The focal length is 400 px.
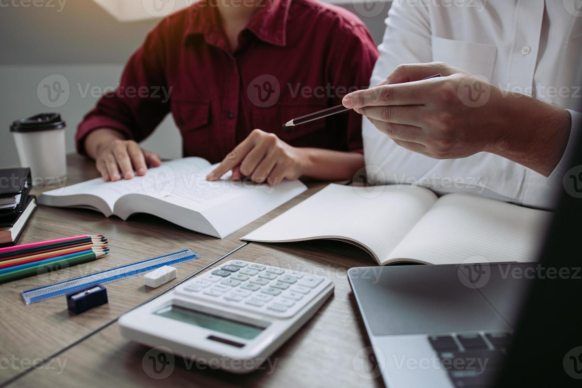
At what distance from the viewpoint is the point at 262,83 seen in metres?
1.18

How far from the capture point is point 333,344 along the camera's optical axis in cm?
38

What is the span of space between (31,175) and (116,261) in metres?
0.51

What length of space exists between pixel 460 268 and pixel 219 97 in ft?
3.08

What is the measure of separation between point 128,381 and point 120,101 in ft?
3.86

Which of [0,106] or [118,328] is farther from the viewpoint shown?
[0,106]

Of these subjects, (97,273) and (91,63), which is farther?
(91,63)

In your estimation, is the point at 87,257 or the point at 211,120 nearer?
the point at 87,257

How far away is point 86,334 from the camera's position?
1.31 ft

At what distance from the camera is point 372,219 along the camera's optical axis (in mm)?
621

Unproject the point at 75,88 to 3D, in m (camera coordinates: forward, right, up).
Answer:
(2.04, -1.09, 0.53)

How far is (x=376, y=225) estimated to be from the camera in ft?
1.97

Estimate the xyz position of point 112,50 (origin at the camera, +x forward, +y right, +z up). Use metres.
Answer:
(2.04, -0.90, 0.72)

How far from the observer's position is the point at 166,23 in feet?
4.34

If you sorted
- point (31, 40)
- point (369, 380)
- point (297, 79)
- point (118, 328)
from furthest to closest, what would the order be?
point (31, 40) → point (297, 79) → point (118, 328) → point (369, 380)

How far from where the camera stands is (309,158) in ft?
3.03

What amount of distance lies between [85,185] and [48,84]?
147 cm

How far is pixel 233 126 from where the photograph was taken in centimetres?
121

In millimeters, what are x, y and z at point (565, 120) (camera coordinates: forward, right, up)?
(564, 382, 103)

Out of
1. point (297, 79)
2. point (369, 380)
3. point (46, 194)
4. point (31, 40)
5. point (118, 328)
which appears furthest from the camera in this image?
point (31, 40)

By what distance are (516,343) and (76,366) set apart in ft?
1.13

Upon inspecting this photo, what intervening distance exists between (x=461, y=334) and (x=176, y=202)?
0.48 metres

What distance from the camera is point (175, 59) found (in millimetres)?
1323
